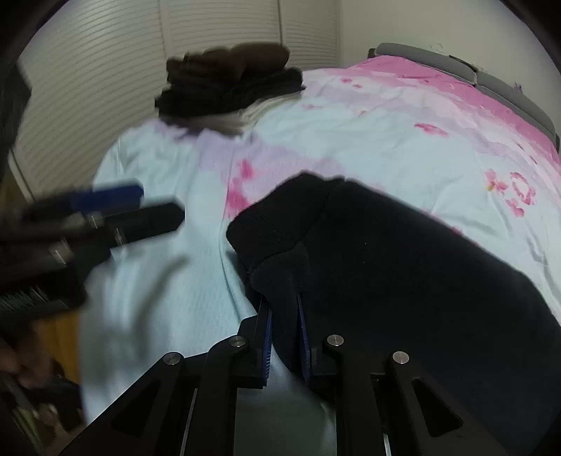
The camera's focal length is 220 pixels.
Query: Between the surface at x=147, y=84 and the surface at x=320, y=331, how far is it?
Result: 1194 millimetres
Query: Compare the depth of the surface at x=426, y=96 and the surface at x=147, y=84. Which is farther?
Result: the surface at x=147, y=84
Query: Compared to the surface at x=197, y=319, how much farther from the lens is the surface at x=329, y=217?
Result: 33 millimetres
Query: For the surface at x=239, y=127 and the surface at x=257, y=262, whose distance to the camera is larger?
Result: the surface at x=239, y=127
Query: Work out how far the surface at x=320, y=331 is from the camera's viewpoint.
Result: 80 millimetres
